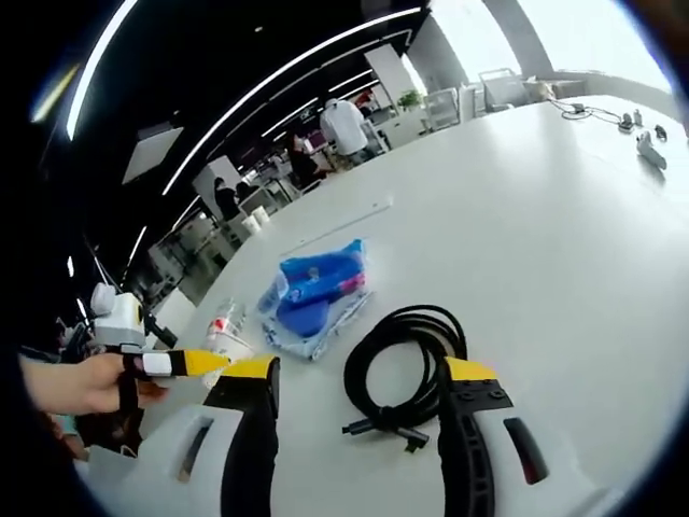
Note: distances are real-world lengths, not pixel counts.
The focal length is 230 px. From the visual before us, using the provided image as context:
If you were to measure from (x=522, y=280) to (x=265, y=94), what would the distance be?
215.54 inches

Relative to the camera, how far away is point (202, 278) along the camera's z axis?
414.9cm

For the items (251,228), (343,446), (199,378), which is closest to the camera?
(343,446)

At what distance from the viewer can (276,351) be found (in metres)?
0.282

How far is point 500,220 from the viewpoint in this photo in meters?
0.253

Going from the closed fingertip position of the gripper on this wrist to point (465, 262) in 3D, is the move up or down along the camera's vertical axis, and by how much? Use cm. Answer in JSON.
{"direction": "up", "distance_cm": 5.4}

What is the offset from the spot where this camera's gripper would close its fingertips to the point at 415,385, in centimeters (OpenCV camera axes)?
(3.7, 4.5, 3.4)

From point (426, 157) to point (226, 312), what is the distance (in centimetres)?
64.6

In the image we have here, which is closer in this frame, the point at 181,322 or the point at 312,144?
the point at 181,322

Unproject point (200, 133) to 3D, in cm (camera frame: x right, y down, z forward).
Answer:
(-297.7, -246.2, 307.2)

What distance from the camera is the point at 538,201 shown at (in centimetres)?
23.2

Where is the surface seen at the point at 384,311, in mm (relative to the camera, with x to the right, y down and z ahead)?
(32, 55, 245)

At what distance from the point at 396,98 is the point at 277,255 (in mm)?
5463

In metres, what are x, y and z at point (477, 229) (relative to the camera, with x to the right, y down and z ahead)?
(0.157, -0.041, 0.264)

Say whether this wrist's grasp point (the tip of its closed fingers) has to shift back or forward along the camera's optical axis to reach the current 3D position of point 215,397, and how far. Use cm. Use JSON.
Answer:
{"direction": "back", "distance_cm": 7.4}

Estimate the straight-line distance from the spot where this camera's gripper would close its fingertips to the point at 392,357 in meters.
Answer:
0.078

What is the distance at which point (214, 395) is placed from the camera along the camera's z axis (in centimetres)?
5.5

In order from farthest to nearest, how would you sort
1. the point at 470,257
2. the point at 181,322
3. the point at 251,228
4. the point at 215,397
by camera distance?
the point at 181,322 > the point at 251,228 > the point at 470,257 > the point at 215,397

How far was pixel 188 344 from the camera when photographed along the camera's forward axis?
0.476m

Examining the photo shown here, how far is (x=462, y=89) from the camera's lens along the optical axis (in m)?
1.113

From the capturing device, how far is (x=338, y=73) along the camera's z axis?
4184mm

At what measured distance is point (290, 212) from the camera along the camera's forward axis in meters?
0.944

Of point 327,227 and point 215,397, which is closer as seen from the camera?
point 215,397

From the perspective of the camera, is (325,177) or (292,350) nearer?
(292,350)

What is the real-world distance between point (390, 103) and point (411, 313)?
5881mm

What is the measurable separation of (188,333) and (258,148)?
3.419 metres

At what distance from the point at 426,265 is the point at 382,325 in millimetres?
96
